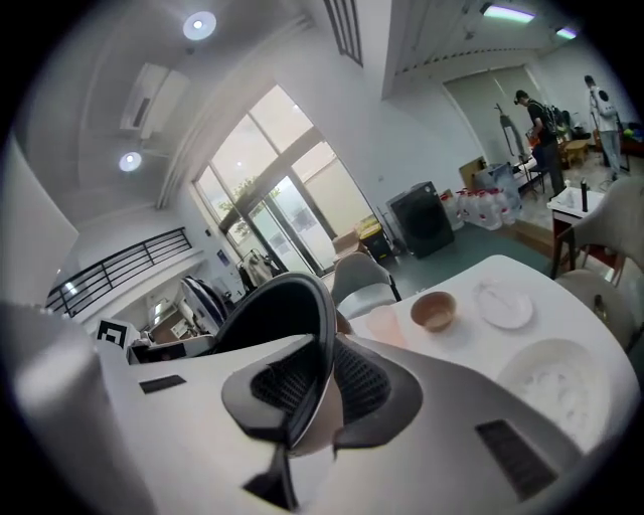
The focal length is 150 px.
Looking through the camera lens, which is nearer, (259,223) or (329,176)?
(329,176)

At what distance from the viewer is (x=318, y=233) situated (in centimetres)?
365.1

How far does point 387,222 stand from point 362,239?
560 mm

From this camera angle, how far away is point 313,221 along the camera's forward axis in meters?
3.555

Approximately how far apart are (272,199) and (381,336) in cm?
391.7

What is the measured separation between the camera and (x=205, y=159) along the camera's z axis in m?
3.371

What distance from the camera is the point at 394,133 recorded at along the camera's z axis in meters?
2.146

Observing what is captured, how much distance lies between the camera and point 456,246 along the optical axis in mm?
1730

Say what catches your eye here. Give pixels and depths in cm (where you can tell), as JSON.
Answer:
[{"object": "flat white plate", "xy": [505, 305]}, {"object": "small tan bowl", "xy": [435, 311], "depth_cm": 35.3}]

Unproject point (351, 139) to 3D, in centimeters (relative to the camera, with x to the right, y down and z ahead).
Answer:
(50.5, -227.5, 239.6)

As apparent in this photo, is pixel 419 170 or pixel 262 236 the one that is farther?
pixel 262 236

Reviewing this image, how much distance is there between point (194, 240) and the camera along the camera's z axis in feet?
14.008

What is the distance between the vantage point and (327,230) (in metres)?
3.530

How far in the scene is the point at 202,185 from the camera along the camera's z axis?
3838mm

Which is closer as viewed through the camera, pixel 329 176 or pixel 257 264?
pixel 329 176

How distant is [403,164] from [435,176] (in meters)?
0.653

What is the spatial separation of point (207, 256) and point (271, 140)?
4.072 meters

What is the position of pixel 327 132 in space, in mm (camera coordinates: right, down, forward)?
(56, -2489, 2444)
